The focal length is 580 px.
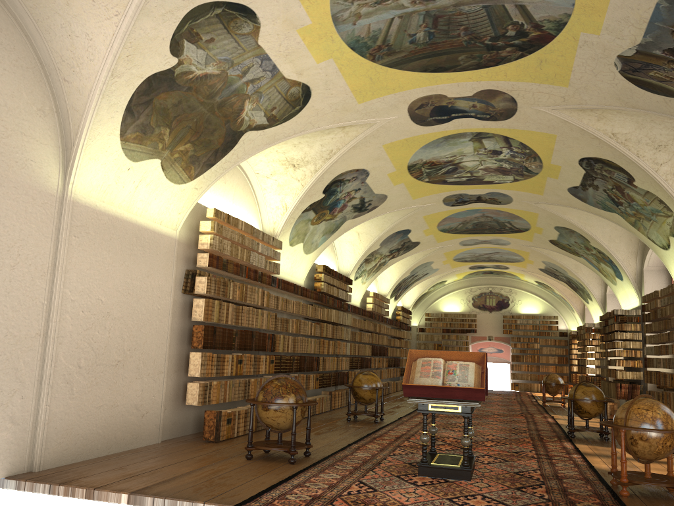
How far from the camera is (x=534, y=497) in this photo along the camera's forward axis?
7.95 m

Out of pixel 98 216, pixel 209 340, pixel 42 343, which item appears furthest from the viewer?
pixel 209 340

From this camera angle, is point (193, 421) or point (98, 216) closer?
point (98, 216)

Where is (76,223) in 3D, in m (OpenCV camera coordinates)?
(-4.07, -0.64, 9.13)

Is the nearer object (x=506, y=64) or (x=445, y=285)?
(x=506, y=64)

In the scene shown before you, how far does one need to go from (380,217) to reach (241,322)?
9.58 meters

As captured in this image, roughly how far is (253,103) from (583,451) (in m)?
9.96

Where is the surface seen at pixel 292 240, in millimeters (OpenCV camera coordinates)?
(-1313, -705, 17248)

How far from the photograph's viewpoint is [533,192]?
62.1ft

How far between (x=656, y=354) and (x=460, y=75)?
8.93 m

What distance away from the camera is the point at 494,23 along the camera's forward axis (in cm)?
984

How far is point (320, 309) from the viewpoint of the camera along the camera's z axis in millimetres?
19327

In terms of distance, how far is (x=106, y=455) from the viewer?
9.78 m

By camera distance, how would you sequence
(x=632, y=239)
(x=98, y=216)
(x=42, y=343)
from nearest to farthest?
(x=42, y=343), (x=98, y=216), (x=632, y=239)

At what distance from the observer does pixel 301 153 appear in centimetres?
1468

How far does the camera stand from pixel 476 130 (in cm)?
1452

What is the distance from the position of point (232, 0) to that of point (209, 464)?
23.5 ft

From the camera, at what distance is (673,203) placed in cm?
1362

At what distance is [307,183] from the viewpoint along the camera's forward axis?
15456 millimetres

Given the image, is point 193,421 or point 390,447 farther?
point 193,421

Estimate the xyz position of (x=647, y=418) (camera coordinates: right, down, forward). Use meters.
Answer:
(4.47, 2.21, 8.41)

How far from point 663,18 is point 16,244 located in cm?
971

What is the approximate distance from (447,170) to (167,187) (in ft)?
30.7
